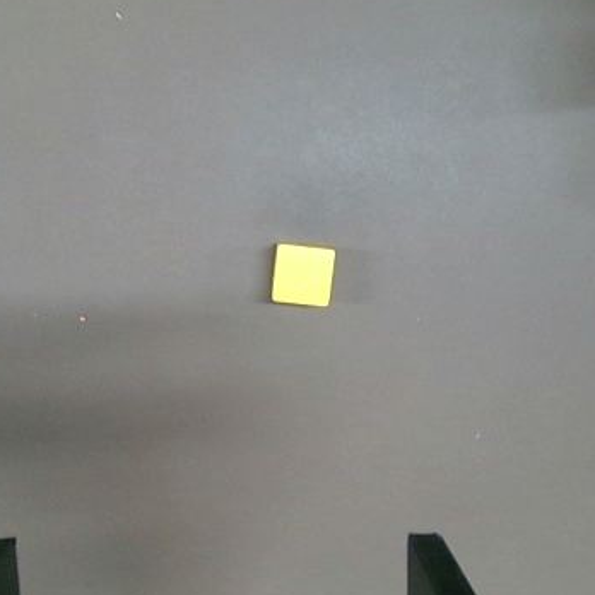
Please report the distance between the fingertips and the yellow block. (Unit: centimeters) No need to be exact. 43 centimeters
